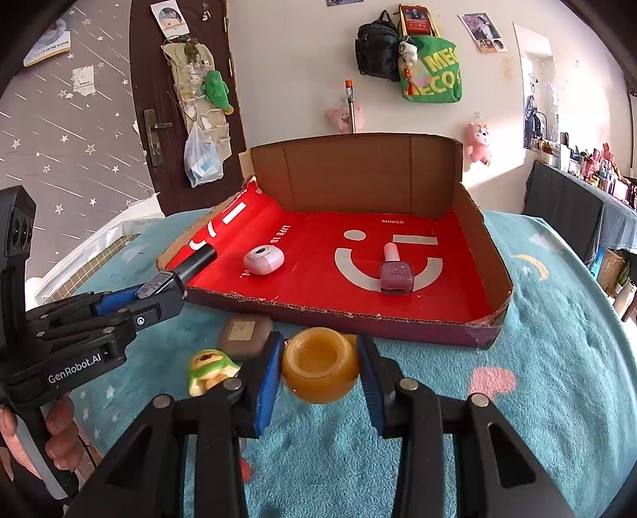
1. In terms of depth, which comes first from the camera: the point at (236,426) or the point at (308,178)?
The point at (236,426) is the nearer one.
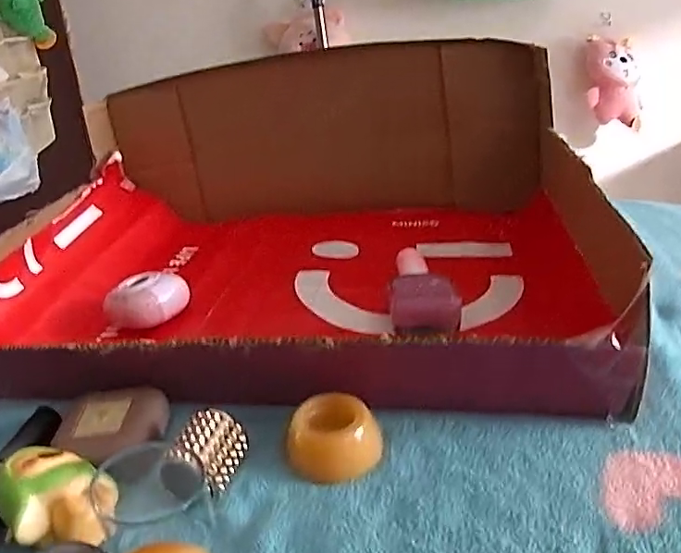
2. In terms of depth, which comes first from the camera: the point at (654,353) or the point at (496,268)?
The point at (654,353) is the nearer one.
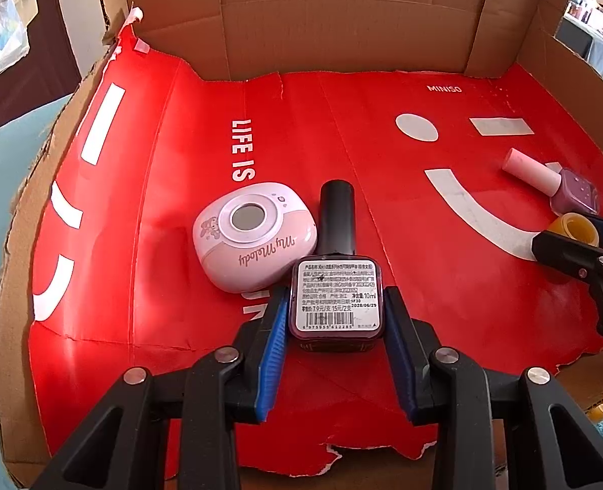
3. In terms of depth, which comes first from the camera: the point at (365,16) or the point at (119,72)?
The point at (119,72) is the nearer one.
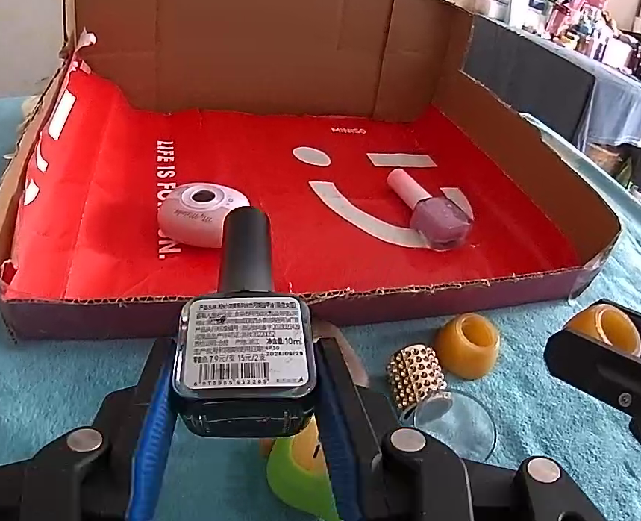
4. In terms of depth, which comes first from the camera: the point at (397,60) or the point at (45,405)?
The point at (45,405) is the nearer one.
